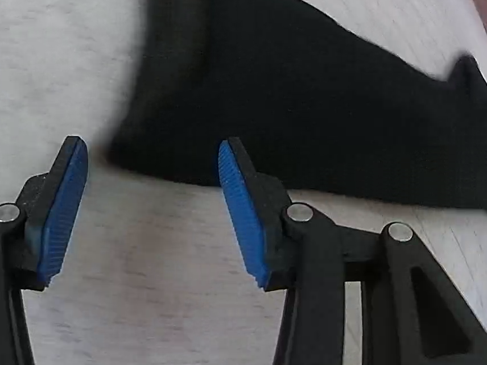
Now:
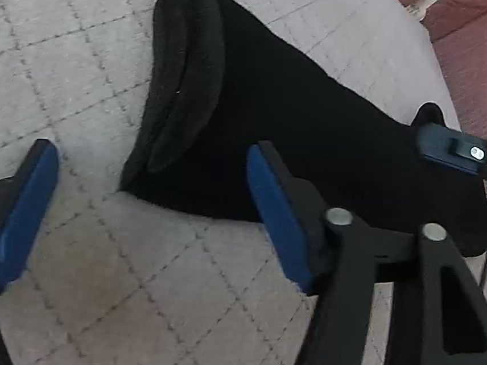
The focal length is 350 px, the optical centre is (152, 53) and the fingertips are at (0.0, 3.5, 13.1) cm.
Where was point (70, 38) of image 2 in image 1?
[51, 12]
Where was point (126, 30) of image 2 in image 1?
out of view
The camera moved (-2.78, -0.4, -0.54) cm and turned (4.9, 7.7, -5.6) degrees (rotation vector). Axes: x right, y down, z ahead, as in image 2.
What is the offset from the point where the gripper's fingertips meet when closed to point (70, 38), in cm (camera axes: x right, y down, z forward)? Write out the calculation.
In image 1: (51, 12)
Lens distortion: small
Without the rotation = (51, 12) rotated by (-4.9, -7.7, 5.6) degrees = (2, 28)
Parallax in x = 2 − 70 = -68 px
Pixels from centre = 2 − 152 = -150 px
Depth = (focal length × move right − pixels from centre × move ahead) ÷ parallax = (350 × (-2.78) − (-150) × (-0.54)) ÷ (-68) = (-973 − 81) ÷ (-68) = -1054 ÷ (-68) = 15.5 cm
Right of the camera = (x − centre x) × depth ÷ focal length = (70 − 152) × 15.5 ÷ 350 = -3.6 cm
Down from the camera = (y − centre y) × depth ÷ focal length = (38 − 53) × 15.5 ÷ 350 = -0.7 cm
Offset = (right, down, depth) − fingertips = (-3.6, -0.7, 15.5) − (0.0, 3.5, 13.1) = (-3.6, -4.2, 2.4) cm
Would closing now pinch that exact spot? no
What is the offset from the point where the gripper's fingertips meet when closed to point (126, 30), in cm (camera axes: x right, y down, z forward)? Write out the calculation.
In image 1: out of view, so can't triangulate
Depth by eye ≈ 16.9 cm
Right of the camera = (x − centre x) × depth ÷ focal length = (126 − 152) × 16.9 ÷ 350 = -1.3 cm
Down from the camera = (y − centre y) × depth ÷ focal length = (30 − 53) × 16.9 ÷ 350 = -1.1 cm
Offset = (right, down, depth) − fingertips = (-1.3, -1.1, 16.9) − (0.0, 3.5, 13.1) = (-1.3, -4.6, 3.8) cm
Would closing now pinch that exact spot? no
